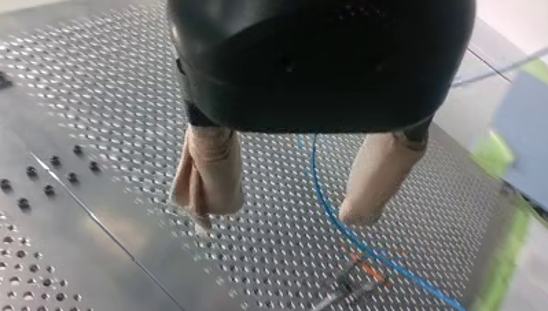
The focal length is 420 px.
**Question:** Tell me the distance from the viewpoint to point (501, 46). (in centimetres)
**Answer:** About 139.6 centimetres

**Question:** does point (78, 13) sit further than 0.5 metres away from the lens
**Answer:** Yes

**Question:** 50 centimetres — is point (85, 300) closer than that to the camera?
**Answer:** Yes

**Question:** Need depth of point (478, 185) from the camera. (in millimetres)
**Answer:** About 864 millimetres

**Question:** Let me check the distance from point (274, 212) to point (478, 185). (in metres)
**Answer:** About 0.504 metres

